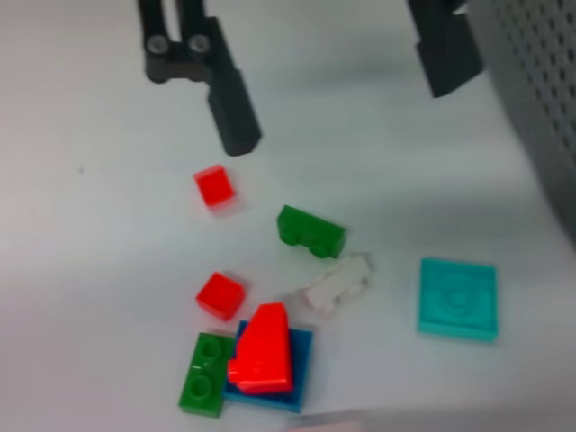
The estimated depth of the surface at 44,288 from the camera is 25.5 cm.
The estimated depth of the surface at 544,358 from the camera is 22.2 cm.
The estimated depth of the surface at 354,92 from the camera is 31.4 cm.
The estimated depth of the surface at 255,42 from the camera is 34.4 cm.
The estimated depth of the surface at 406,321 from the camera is 23.4 cm.
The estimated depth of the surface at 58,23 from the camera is 36.9 cm.
